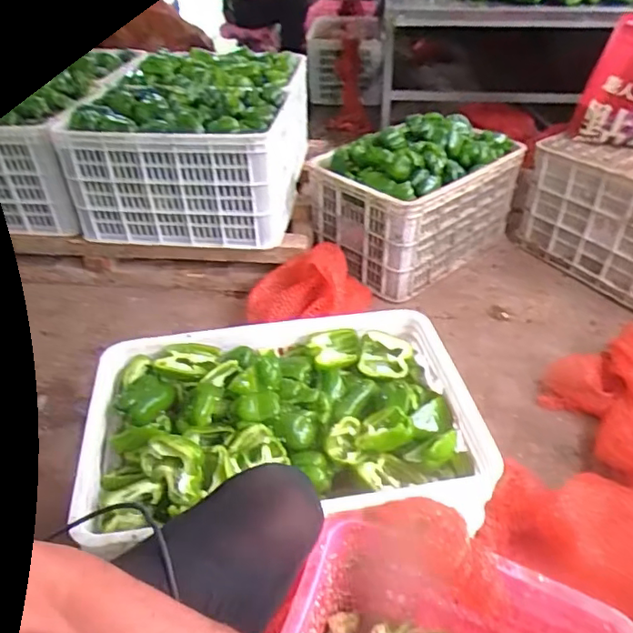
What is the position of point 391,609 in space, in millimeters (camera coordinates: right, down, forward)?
(98, 382, 737)

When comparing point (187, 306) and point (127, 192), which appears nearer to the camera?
point (127, 192)

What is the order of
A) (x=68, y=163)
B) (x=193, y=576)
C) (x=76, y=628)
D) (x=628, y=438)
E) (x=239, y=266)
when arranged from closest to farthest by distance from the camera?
(x=76, y=628) → (x=193, y=576) → (x=628, y=438) → (x=68, y=163) → (x=239, y=266)

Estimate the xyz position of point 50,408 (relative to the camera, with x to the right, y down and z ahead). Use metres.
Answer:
(-0.533, 0.185, 1.136)

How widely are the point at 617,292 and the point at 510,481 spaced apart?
711 mm

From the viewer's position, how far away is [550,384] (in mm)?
1181

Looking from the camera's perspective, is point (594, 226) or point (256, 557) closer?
point (256, 557)

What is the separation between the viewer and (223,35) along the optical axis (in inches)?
88.72

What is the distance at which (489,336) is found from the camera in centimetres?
130.5

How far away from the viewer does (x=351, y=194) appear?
1306 mm

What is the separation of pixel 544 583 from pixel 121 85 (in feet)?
4.225

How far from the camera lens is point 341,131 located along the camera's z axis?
2.130 metres

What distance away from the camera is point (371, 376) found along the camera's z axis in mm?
870

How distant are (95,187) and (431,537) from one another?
39.59 inches

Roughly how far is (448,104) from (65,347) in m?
1.431

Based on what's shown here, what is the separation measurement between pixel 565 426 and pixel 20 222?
128.8 centimetres

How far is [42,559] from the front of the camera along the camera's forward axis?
1.235ft

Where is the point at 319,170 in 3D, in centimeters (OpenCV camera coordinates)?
(0.8, -34.7, 134.8)

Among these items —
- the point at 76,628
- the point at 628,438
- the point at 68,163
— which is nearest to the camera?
the point at 76,628

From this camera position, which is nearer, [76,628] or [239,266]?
[76,628]

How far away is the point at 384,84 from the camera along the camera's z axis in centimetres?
206.8

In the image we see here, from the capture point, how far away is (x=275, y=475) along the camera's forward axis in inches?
19.84

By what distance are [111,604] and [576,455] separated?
3.018 ft
